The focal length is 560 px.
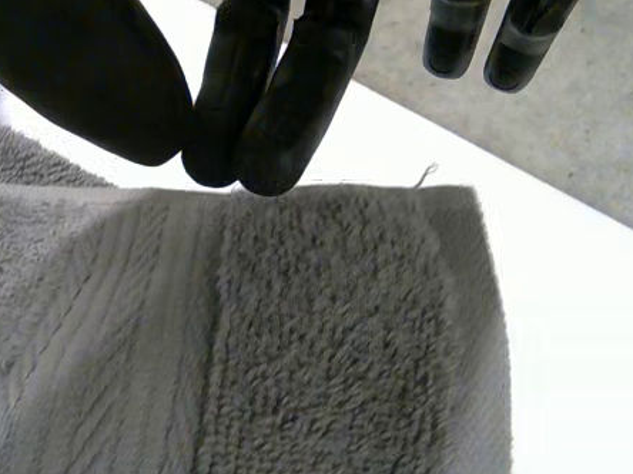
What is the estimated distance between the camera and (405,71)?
622 millimetres

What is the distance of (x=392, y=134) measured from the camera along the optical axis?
555 millimetres

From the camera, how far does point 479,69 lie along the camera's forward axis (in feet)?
1.94

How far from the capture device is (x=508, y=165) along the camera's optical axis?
595mm

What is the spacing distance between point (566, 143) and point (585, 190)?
0.168 feet

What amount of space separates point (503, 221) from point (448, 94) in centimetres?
18.8

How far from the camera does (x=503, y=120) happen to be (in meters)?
0.60

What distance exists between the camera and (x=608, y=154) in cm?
56.9

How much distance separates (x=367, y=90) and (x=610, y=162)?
0.26 metres

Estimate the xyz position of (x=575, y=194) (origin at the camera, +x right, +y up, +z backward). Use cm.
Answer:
(26.1, 4.3, -59.0)

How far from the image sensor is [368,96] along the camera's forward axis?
2.032 ft

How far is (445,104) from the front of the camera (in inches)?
24.26

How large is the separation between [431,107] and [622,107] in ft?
0.59

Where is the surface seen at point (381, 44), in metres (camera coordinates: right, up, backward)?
(0.070, 0.210, -0.623)
